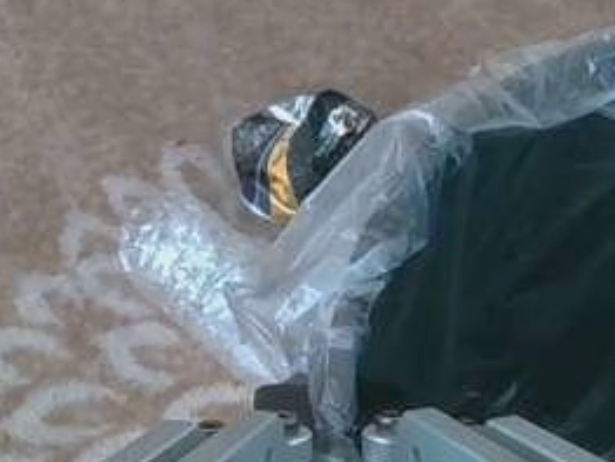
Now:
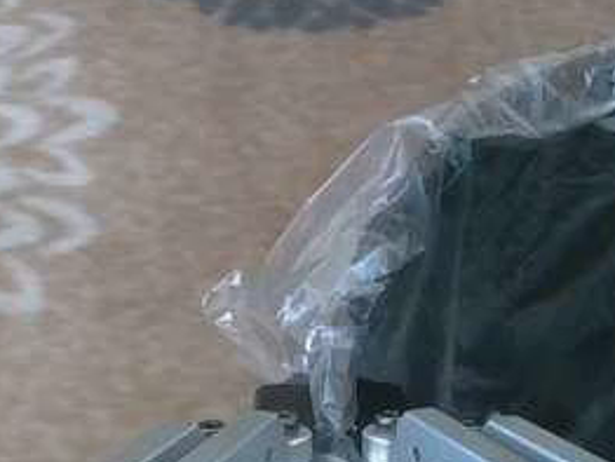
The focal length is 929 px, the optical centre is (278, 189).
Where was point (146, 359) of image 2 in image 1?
out of view
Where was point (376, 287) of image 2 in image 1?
moved
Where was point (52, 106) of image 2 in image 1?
out of view
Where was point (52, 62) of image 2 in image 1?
out of view
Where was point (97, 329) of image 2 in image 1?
out of view
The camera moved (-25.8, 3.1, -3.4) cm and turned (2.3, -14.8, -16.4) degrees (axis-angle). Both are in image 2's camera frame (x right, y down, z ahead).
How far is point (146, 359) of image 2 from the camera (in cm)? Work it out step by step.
Match in image 1: out of view, so can't triangulate
Depth ≈ 53.2 cm
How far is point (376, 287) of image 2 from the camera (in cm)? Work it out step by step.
Match in image 1: it moved, so can't triangulate
Depth ≈ 17.9 cm
